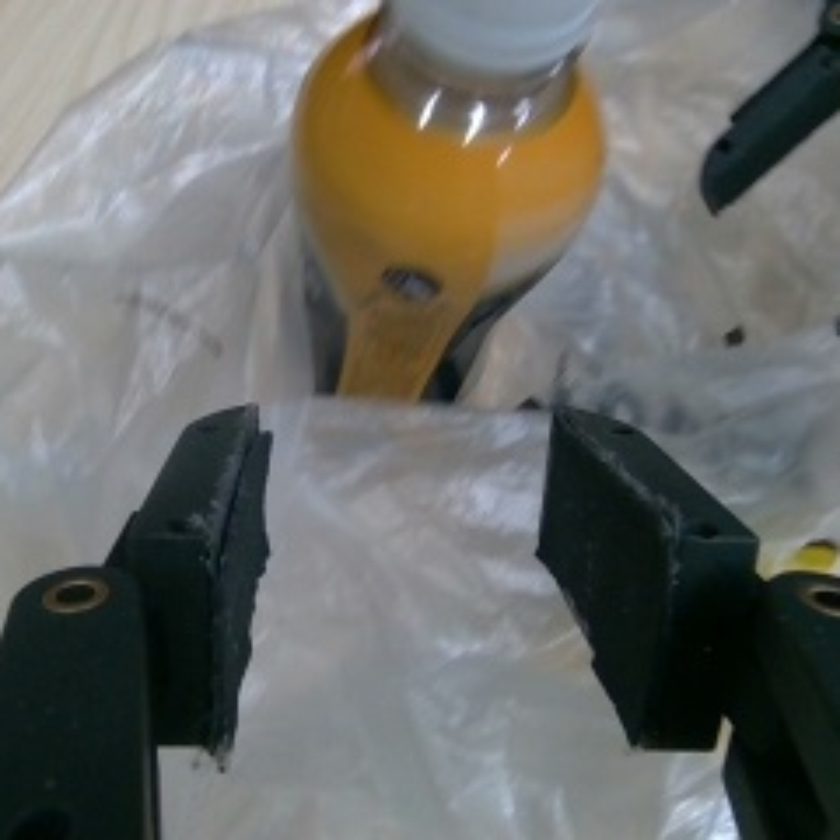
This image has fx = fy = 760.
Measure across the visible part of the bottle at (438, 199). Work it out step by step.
True span ≈ 5.3 cm
Edges: (295, 199), (593, 199)
Span in pixels = 593 − 295 = 298 px
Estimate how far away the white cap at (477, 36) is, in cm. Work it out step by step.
True span ≈ 2.6 cm
Edges: (407, 36), (586, 36)
Span in pixels = 586 − 407 = 179 px
Distance from the camera = focal length × true span ÷ span in pixels = 760 × 2.6 ÷ 179 = 11.0 cm
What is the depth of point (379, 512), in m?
0.170
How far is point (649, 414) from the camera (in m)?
0.220
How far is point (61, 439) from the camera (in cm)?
14.3
